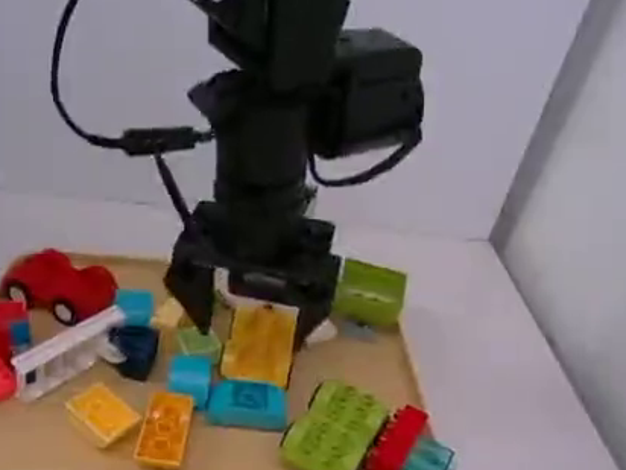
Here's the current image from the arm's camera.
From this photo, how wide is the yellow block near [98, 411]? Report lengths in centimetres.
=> Around 3.5 cm across.
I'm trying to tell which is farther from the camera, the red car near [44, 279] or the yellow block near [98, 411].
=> The red car is the more distant one.
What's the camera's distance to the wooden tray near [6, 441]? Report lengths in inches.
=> Looks like 16.8 in.
